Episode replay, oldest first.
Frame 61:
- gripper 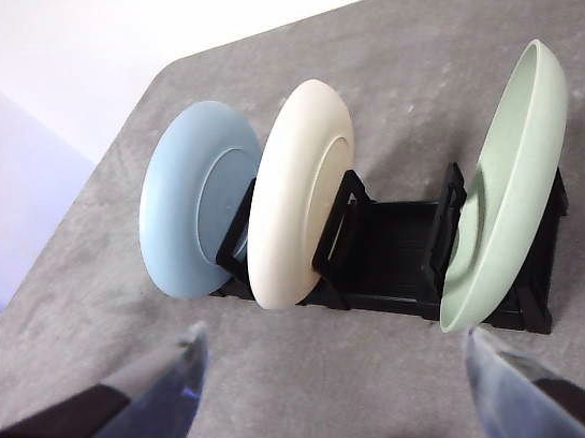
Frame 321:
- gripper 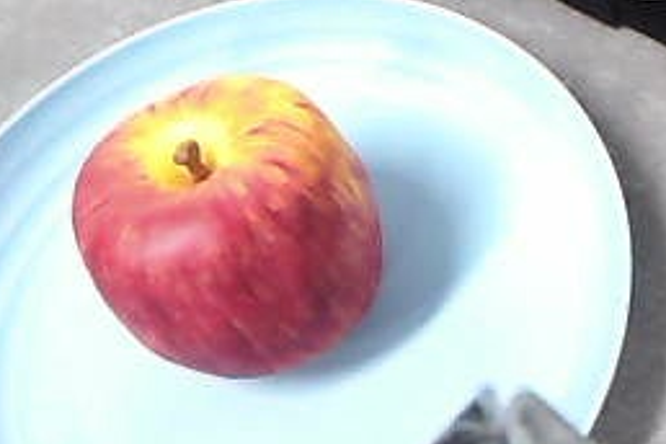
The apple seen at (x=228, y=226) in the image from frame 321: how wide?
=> 6.9 centimetres
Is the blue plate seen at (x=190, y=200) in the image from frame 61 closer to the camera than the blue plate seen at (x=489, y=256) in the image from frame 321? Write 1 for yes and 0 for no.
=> 0
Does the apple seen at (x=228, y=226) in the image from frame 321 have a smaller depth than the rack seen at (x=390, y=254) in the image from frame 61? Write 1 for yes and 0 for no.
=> 1
